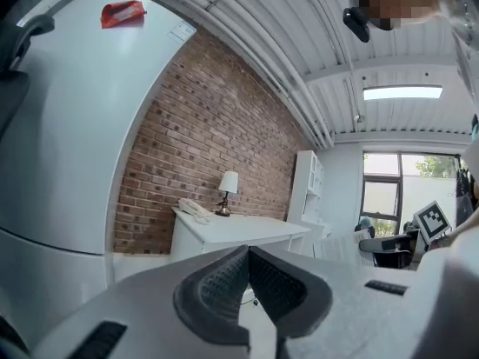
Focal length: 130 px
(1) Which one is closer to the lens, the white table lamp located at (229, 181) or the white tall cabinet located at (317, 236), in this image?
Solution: The white table lamp.
